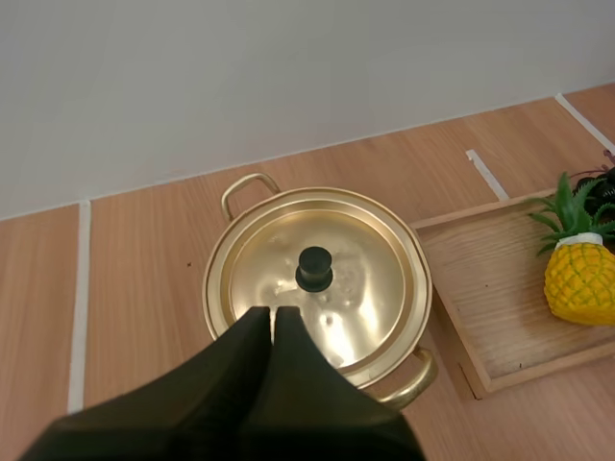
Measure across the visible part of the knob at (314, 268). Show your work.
Physical span ≈ 3.4 cm
Edges: (314, 247), (314, 292)
Span in pixels = 292 - 247 = 45 px
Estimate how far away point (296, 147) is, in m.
0.449
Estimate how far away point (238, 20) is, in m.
0.308
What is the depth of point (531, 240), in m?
0.370
